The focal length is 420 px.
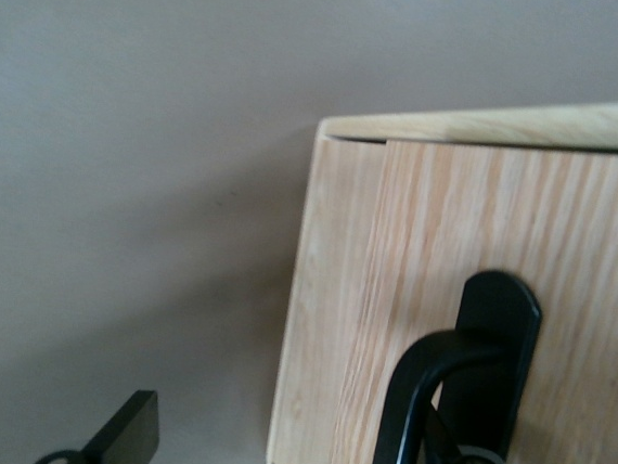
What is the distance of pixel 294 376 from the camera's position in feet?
1.186

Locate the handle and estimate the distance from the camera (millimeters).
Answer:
(414, 401), 127 millimeters

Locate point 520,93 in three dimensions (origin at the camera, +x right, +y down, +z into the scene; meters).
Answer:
(0.224, -0.146, 0.447)

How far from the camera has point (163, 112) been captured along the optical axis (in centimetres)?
31.2

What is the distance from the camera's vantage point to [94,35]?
0.285m

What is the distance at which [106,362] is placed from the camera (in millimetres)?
334

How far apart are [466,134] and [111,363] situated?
313 mm

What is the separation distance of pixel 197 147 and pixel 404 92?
19.5 centimetres

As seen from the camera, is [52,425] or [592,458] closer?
[592,458]

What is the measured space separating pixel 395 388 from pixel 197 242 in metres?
0.244

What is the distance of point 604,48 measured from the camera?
0.479 m

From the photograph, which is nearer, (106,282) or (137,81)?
(137,81)

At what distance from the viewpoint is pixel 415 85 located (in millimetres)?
392

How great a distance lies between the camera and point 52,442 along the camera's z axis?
1.081ft

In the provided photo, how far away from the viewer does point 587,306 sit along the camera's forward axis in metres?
0.117

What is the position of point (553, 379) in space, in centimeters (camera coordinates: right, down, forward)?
(7.3, 4.4, 12.3)

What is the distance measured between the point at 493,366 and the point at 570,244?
4.6cm

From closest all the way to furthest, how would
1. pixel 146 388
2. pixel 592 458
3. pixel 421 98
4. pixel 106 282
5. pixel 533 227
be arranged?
1. pixel 592 458
2. pixel 533 227
3. pixel 106 282
4. pixel 146 388
5. pixel 421 98
